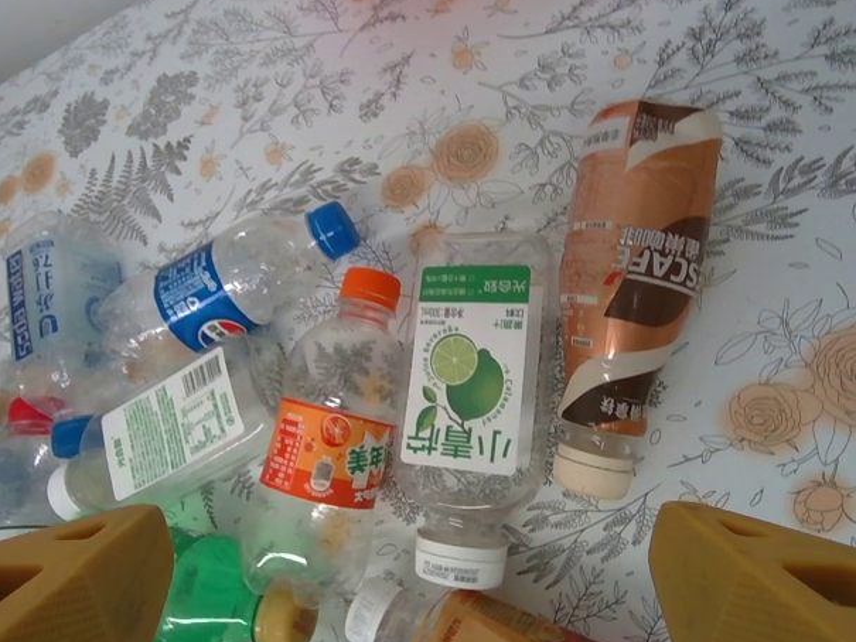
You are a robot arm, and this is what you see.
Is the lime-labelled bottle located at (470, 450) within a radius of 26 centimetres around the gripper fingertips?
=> Yes.
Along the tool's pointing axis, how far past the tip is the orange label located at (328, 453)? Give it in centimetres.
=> Close to 13.1 centimetres.
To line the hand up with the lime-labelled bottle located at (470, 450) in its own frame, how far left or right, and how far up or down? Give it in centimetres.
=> Go 2.6 centimetres right and 8.1 centimetres down.
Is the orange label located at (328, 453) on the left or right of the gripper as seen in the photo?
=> Left for the orange label located at (328, 453).
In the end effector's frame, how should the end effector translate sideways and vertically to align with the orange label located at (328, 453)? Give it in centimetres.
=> Move 3.6 centimetres left and 8.9 centimetres down.
